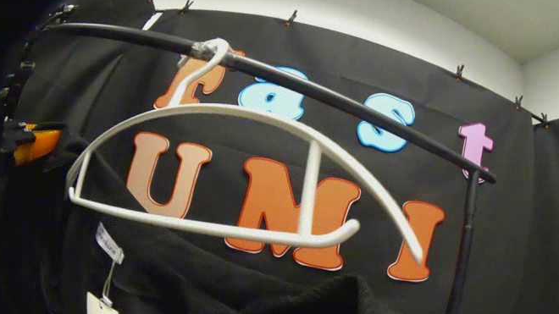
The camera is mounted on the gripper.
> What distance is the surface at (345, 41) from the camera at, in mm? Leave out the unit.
1047
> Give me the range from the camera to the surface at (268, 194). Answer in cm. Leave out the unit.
88.3
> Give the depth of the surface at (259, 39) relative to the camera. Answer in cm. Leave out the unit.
106.6
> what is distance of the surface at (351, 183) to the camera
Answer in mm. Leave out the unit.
893
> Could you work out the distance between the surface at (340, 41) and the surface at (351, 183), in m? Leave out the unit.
0.681
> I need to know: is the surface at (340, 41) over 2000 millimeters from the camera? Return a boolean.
false
